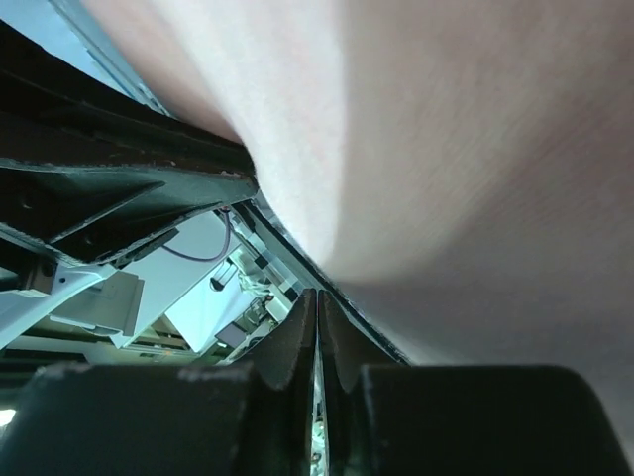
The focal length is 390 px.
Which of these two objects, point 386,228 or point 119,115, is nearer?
point 386,228

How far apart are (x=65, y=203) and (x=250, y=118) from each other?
0.256 ft

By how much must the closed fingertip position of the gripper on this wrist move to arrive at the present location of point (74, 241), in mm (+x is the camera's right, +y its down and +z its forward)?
(-97, -20, 5)

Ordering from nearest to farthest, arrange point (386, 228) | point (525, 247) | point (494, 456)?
point (494, 456), point (525, 247), point (386, 228)

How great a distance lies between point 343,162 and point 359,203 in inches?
0.51

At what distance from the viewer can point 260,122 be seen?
0.125m

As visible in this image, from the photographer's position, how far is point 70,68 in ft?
0.434

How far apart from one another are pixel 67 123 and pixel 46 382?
5.43 inches

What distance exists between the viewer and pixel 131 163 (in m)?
0.129

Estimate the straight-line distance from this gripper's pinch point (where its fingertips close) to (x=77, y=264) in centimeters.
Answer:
10.5

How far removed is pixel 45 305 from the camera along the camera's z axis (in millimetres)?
401

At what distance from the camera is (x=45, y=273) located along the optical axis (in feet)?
0.510

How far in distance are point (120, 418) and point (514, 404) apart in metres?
0.032

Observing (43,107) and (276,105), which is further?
(43,107)

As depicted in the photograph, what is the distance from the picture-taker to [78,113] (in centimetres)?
13.5

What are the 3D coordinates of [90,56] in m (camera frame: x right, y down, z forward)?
(-0.355, -0.287, 0.591)

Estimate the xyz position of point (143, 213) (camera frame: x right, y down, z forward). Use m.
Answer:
(-0.073, -0.012, 0.159)

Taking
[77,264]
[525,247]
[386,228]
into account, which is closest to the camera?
[525,247]

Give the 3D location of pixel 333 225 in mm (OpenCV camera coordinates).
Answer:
(4, -5, 127)

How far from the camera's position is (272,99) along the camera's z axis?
0.361 ft

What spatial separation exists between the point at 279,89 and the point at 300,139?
0.048 ft

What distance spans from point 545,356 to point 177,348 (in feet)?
12.796

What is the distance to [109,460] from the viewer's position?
1.16 inches

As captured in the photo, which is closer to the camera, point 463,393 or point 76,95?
point 463,393

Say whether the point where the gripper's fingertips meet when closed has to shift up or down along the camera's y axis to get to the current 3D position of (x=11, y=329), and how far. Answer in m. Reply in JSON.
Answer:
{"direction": "down", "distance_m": 0.069}

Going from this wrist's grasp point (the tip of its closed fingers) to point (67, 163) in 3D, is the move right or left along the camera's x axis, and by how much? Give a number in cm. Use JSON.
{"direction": "left", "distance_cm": 7.7}

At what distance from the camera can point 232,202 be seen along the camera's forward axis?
6.36 inches
